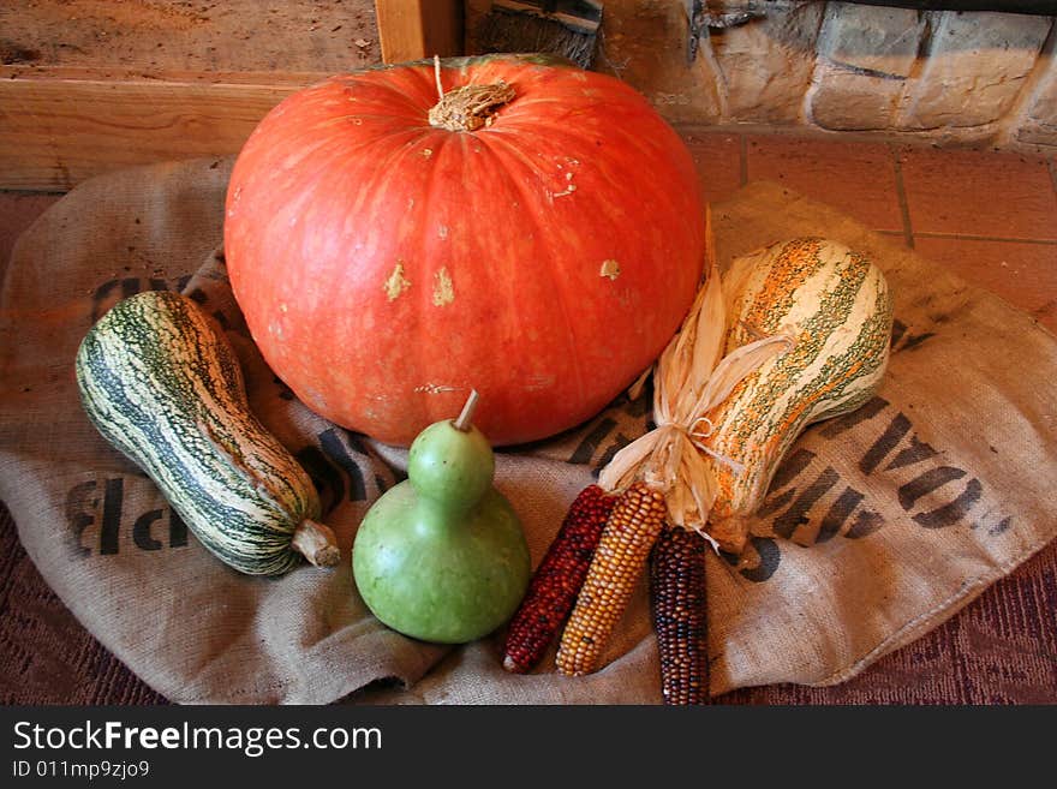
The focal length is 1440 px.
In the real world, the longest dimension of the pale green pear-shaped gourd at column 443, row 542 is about 18.1 centimeters.
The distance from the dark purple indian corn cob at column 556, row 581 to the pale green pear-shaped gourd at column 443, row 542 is 10.7 centimeters.
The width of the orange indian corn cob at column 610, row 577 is 3.6 centimeters.
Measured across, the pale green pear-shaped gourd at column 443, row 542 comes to 12.3 centimeters.
